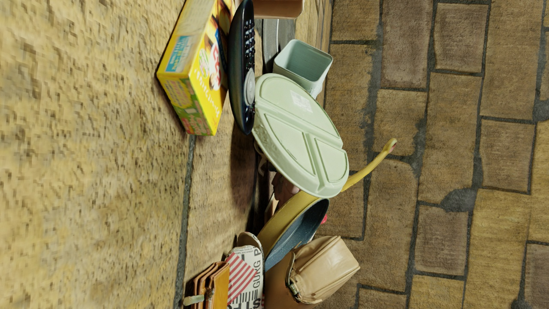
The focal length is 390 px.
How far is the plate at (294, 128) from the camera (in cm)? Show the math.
Edge pixels: (257, 77), (336, 195)
Real span ≈ 22.6 cm
Apparent span = sqrt((336 - 257)^2 + (195 - 77)^2) = 142 px
Distance = focal length * real span / apparent span = 390 * 22.6 / 142 = 62.1 cm
